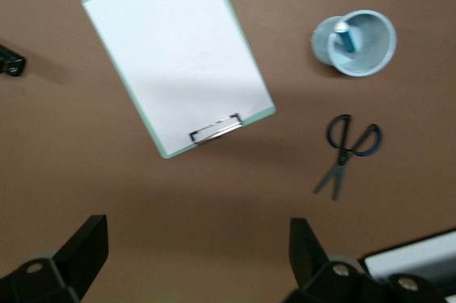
To point the jaws dead-on at the white clipboard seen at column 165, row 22, how much should they move horizontally and vertically in the end effector's frame? Use a full sentence.
Aligning the claw with the white clipboard in the gripper's frame takes 0.079m to the left and 0.166m up.
By how much should the gripper move forward to bring its tips level with the white clipboard? Use a full sentence.
Along the tool axis, the white clipboard sits beyond the tool tip by 0.376m.
